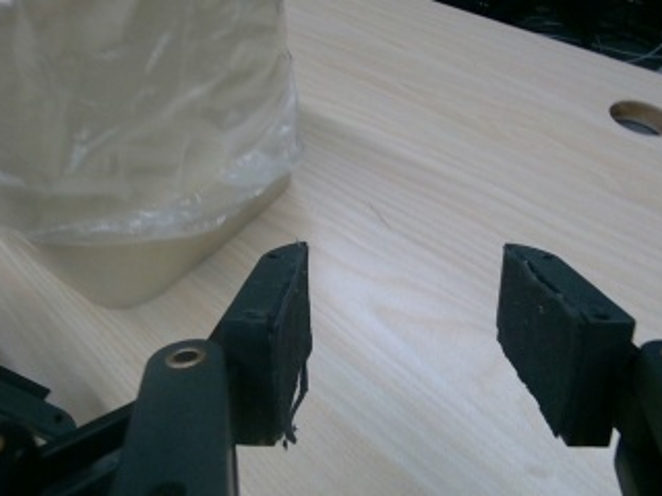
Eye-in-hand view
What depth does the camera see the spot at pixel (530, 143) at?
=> The spot at pixel (530, 143) sits about 31.1 centimeters away.
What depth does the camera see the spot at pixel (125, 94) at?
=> The spot at pixel (125, 94) sits about 16.4 centimeters away.
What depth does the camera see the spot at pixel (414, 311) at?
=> The spot at pixel (414, 311) sits about 22.2 centimeters away.
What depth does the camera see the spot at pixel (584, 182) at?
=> The spot at pixel (584, 182) sits about 28.2 centimeters away.
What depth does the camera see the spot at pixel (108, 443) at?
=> The spot at pixel (108, 443) sits about 6.6 centimeters away.
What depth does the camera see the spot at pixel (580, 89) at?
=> The spot at pixel (580, 89) sits about 35.7 centimeters away.
